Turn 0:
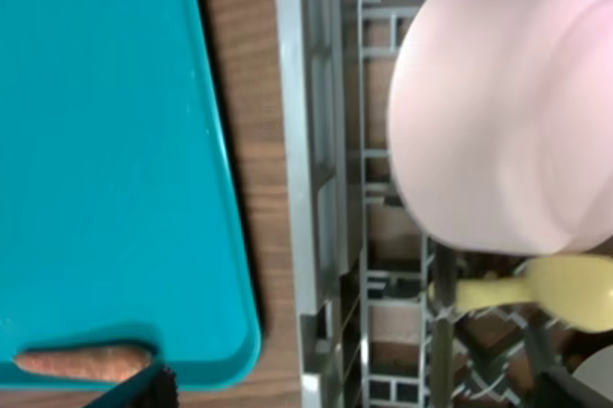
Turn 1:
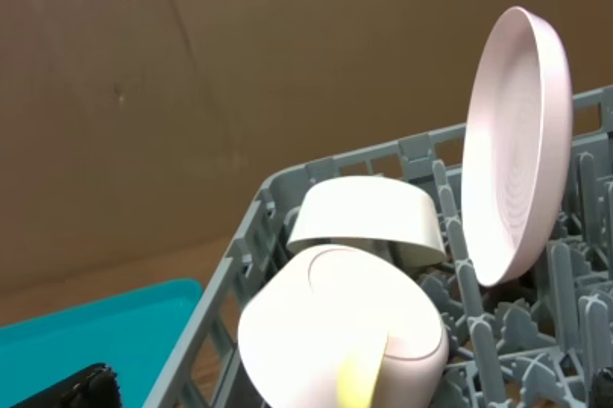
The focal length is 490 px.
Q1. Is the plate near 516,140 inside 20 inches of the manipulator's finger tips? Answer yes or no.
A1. yes

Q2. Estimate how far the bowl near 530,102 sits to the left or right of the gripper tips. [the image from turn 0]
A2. 2 inches to the right

